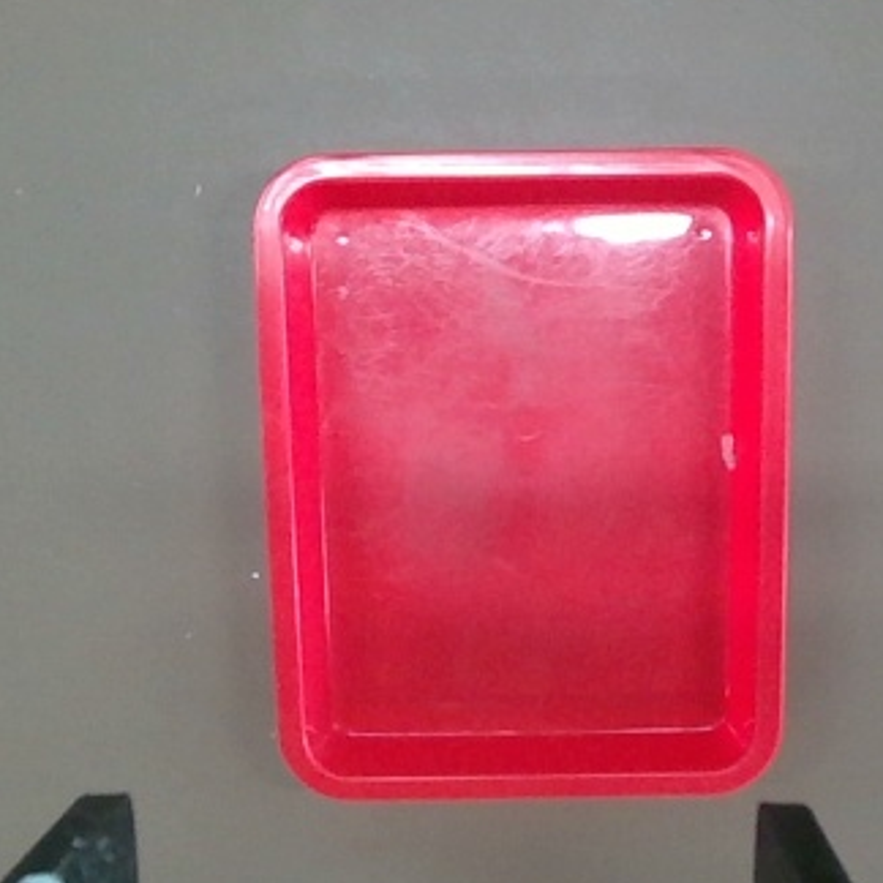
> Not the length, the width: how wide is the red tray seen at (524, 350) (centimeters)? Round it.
roughly 26 cm
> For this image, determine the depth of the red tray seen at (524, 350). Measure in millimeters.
554 mm from the camera.
